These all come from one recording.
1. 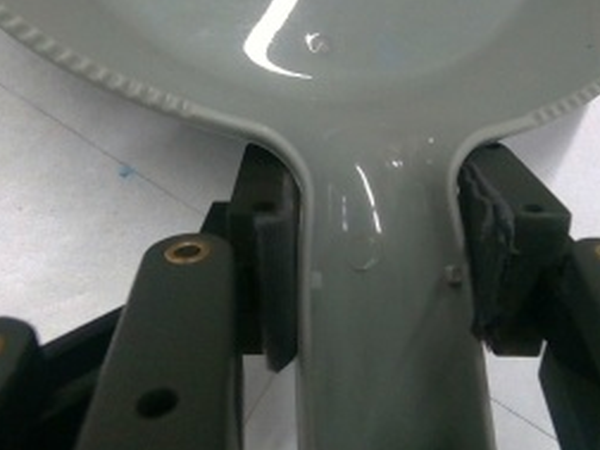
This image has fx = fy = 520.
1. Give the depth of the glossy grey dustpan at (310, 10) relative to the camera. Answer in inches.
4.6 inches
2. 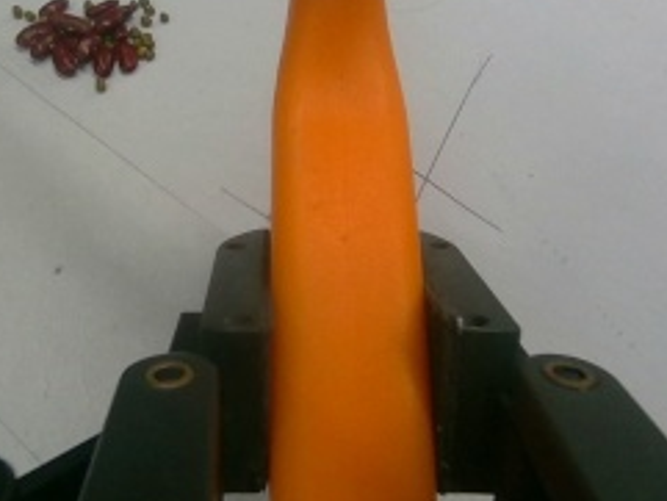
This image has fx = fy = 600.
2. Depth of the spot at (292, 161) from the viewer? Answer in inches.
3.8 inches
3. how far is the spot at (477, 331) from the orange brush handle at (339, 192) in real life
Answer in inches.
1.2 inches
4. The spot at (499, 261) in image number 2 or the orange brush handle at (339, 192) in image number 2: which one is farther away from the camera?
the spot at (499, 261) in image number 2
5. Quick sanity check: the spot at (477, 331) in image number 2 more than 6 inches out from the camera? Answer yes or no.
no
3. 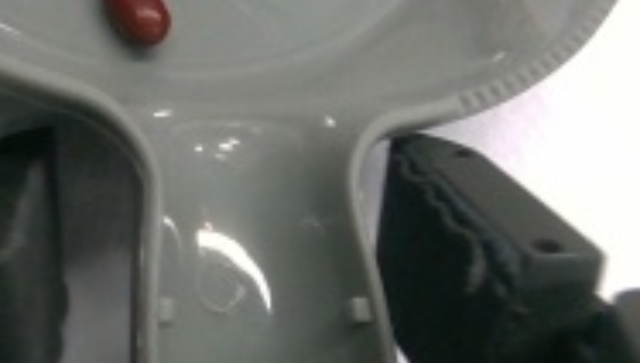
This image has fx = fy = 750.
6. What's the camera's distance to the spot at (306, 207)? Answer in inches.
3.5 inches
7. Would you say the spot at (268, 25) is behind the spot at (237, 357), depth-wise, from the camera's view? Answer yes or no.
yes
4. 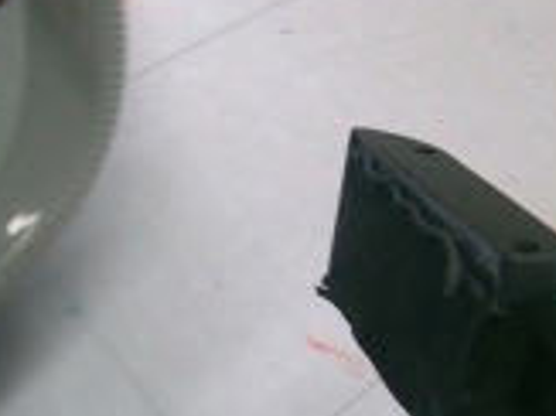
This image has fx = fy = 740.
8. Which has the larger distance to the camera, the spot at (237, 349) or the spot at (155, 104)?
the spot at (155, 104)
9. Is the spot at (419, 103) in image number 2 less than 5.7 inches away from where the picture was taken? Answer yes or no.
no
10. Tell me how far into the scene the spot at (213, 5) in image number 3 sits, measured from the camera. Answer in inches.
4.7 inches
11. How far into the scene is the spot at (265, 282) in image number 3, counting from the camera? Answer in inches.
3.3 inches
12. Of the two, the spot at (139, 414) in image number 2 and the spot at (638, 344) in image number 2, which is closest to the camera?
the spot at (139, 414) in image number 2
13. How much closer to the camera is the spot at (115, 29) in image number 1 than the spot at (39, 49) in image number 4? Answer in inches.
2.9 inches
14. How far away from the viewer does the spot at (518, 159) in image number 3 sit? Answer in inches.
6.0 inches
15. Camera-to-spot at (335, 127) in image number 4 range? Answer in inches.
7.8 inches
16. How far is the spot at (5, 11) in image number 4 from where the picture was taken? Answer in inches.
7.2 inches
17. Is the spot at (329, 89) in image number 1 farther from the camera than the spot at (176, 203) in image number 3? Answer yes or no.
yes
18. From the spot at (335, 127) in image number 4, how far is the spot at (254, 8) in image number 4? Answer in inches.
1.6 inches
